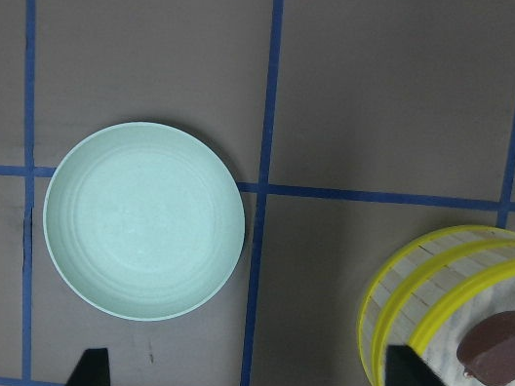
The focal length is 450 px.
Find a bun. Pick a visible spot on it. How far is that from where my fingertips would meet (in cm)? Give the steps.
Where the fingertips would meet: at (244, 357), depth ≈ 16.0 cm
Bun: at (492, 349), depth ≈ 36.5 cm
Forward = object depth - fingertip depth = 36.5 - 16.0 = 20.5 cm
Right of the fingertips ≈ 21.6 cm
Down from the fingertips ≈ 6.9 cm
Distance = √(forward² + right² + down²) = √(20.5² + 21.6² + 6.9²) = 30.6 cm
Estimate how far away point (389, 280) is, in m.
0.441
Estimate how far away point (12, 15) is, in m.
0.453
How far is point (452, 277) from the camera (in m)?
0.368
